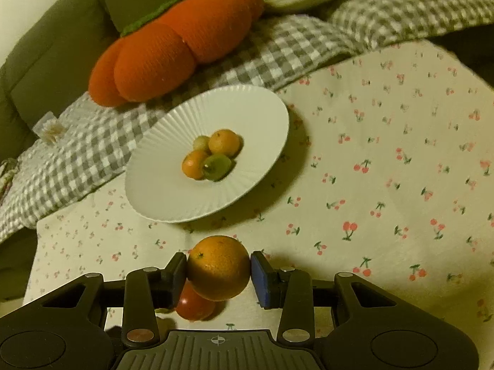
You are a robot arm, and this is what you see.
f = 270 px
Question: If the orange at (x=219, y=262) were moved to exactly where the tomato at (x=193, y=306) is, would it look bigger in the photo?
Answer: no

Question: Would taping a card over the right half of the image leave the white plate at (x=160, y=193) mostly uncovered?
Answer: yes

